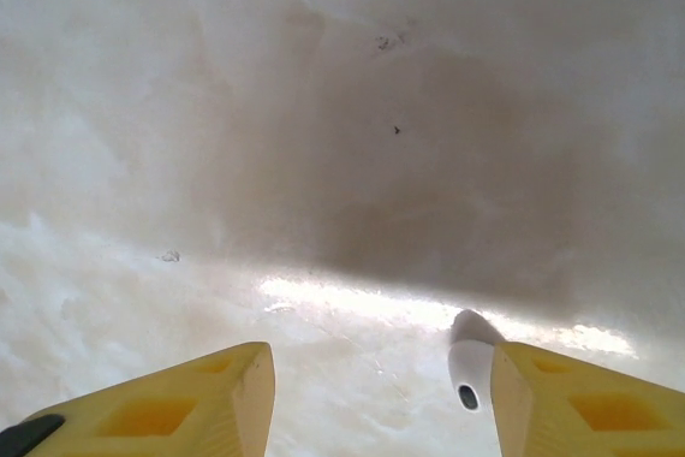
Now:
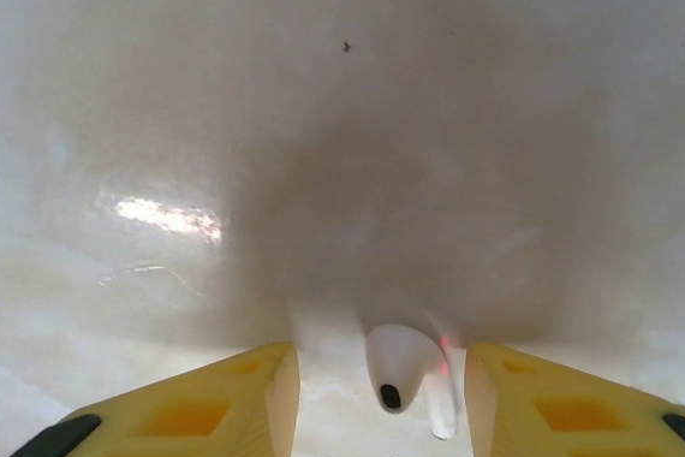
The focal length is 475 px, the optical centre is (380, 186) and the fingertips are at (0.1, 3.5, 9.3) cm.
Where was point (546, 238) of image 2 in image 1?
[586, 255]
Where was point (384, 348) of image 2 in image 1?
[464, 360]
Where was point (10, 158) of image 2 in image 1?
[188, 241]
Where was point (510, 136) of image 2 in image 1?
[534, 175]
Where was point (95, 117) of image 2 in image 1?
[237, 206]
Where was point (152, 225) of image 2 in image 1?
[280, 278]
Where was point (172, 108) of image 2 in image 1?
[285, 193]
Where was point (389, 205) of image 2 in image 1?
[448, 242]
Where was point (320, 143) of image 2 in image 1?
[388, 202]
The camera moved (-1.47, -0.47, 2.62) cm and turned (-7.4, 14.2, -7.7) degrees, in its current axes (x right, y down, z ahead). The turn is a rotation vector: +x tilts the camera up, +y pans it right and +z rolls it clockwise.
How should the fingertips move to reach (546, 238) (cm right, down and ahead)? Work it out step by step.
In image 1: (586, 255)
Lens distortion: small
Without the rotation = (586, 255) rotated by (7.4, -14.2, 7.7) degrees = (450, 208)
Shift in x = 450 - 546 = -96 px
Pixels from centre = 450 - 380 = 70 px
Depth = (focal length * move right - pixels from centre * move ahead) / shift = (475 * (-1.47) - 70 * 2.62) / (-96) = (-698.25 - 183.4) / (-96) = -881.65 / (-96) = 9.2 cm
Right of the camera = (x - centre x) * depth / focal length = (546 - 380) * 9.2 / 475 = 3.2 cm
Down from the camera = (y - centre y) * depth / focal length = (238 - 186) * 9.2 / 475 = 1.0 cm
Offset = (right, down, depth) - fingertips = (3.2, 1.0, 9.2) - (0.1, 3.5, 9.3) = (3.1, -2.5, -0.1) cm
If I closed now, would that point be between the fingertips? no
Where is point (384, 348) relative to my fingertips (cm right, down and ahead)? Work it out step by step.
In image 1: (464, 360)
Lens distortion: small
Without the rotation = (464, 360) rotated by (7.4, -14.2, 7.7) degrees = (326, 294)
Shift in x = 326 - 384 = -58 px
Pixels from centre = 326 - 380 = -54 px
Depth = (focal length * move right - pixels from centre * move ahead) / shift = (475 * (-1.47) - (-54) * 2.62) / (-58) = (-698.25 - (-141.48)) / (-58) = -556.77 / (-58) = 9.6 cm
Right of the camera = (x - centre x) * depth / focal length = (384 - 380) * 9.6 / 475 = 0.1 cm
Down from the camera = (y - centre y) * depth / focal length = (348 - 186) * 9.6 / 475 = 3.3 cm
Offset = (right, down, depth) - fingertips = (0.1, 3.3, 9.6) - (0.1, 3.5, 9.3) = (0.0, -0.2, 0.3) cm
If I closed now, would that point be between the fingertips? yes
